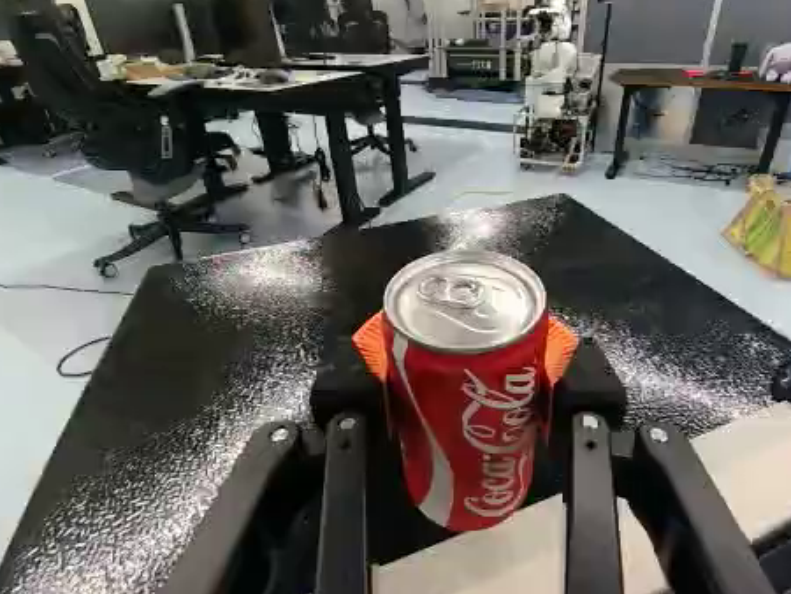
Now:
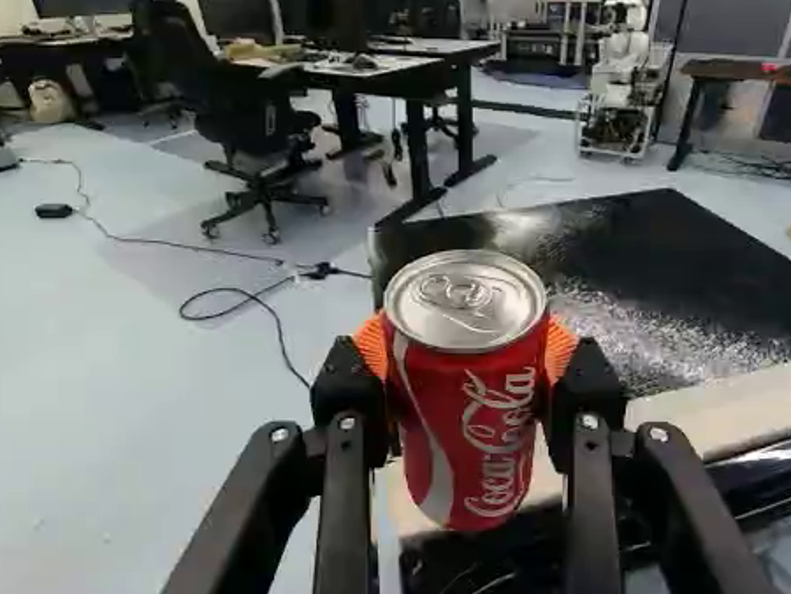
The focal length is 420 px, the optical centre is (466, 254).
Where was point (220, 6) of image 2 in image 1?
[120, 23]
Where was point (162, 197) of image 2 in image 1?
[59, 235]
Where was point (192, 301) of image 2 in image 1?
[74, 354]
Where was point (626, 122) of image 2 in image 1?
[563, 132]
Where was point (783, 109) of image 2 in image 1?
[710, 113]
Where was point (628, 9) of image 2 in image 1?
[552, 18]
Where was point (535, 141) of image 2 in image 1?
[474, 155]
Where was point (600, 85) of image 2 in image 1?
[534, 96]
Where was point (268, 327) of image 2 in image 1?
hidden
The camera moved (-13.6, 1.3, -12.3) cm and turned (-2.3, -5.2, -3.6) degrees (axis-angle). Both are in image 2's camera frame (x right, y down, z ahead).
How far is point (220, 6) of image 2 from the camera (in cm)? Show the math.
Same point in image 1: (120, 23)
Lens distortion: too large to triangulate
Depth by eye ~ 235.4 cm
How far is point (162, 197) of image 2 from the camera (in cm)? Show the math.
Same point in image 1: (59, 235)
Lens distortion: too large to triangulate
Depth by eye ~ 255.0 cm
